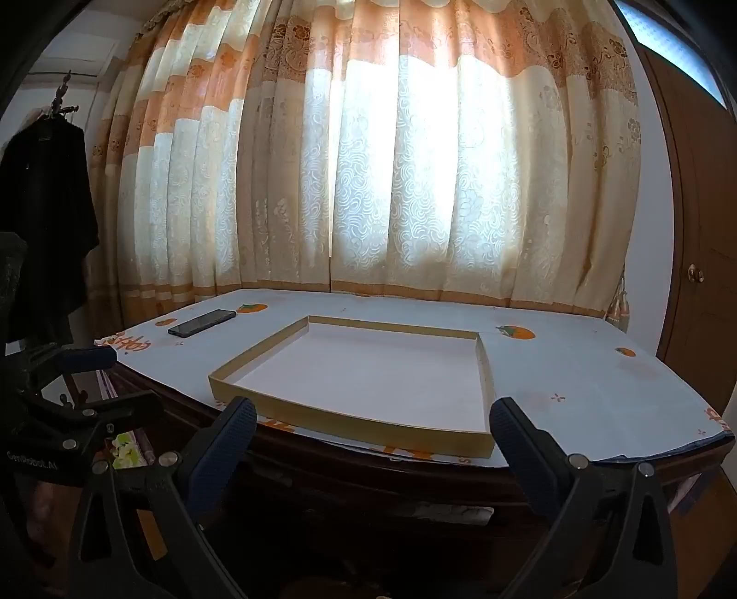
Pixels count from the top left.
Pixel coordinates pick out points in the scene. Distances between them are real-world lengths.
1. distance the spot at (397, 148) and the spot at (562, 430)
Approx. 25.2 inches
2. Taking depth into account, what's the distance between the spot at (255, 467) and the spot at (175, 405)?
Approx. 5.0 inches
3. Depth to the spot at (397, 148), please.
Approx. 22.8 inches
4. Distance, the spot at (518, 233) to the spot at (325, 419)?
Approx. 24.2 inches
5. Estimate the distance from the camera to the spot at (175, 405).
Approx. 10.2 inches
